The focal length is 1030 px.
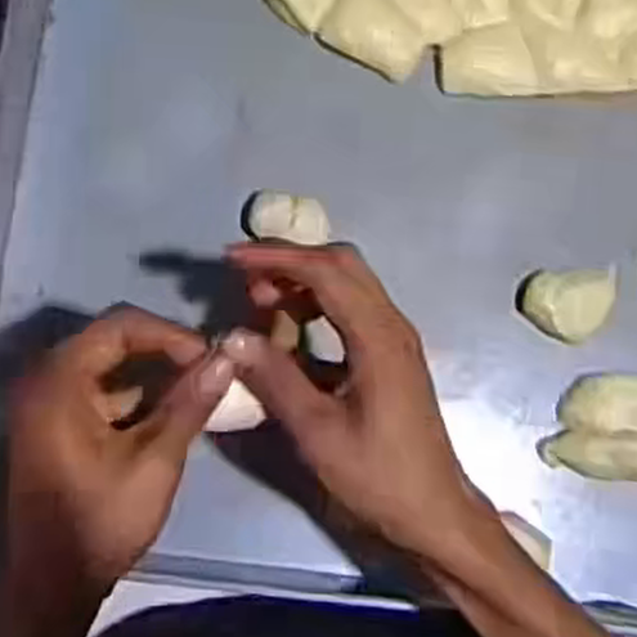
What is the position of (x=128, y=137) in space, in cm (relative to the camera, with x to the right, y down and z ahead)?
(-10.8, -10.4, 58.5)

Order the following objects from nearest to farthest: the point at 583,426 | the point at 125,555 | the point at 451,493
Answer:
the point at 125,555 → the point at 451,493 → the point at 583,426

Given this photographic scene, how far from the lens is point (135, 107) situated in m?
0.58

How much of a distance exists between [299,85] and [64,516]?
0.30 metres

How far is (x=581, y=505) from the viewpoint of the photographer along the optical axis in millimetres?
597

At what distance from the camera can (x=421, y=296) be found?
59.7cm

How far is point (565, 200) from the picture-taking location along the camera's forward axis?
598mm

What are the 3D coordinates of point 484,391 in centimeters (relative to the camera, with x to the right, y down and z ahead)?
(9.6, 4.2, 59.3)

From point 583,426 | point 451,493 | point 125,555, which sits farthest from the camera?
point 583,426

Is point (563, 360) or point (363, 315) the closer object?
point (363, 315)

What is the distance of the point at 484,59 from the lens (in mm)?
591

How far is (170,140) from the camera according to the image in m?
0.59

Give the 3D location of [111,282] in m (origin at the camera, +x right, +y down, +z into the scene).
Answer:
(-0.115, -0.020, 0.576)

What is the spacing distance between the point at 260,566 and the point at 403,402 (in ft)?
0.61

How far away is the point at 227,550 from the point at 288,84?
0.26m

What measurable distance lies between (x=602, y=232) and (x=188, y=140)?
9.71 inches

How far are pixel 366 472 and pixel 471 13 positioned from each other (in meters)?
0.31

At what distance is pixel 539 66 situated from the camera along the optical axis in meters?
0.59

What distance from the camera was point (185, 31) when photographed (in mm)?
589

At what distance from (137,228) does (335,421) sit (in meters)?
0.23

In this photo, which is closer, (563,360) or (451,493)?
(451,493)

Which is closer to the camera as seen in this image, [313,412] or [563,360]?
[313,412]

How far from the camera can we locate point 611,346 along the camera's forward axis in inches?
23.38
